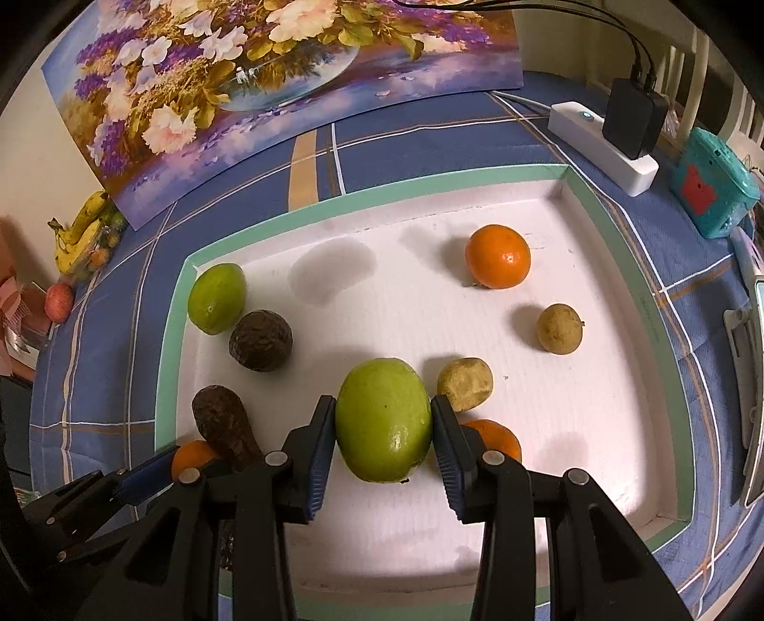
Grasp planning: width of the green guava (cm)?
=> 3.6
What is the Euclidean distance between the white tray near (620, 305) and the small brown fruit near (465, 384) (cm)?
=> 11.1
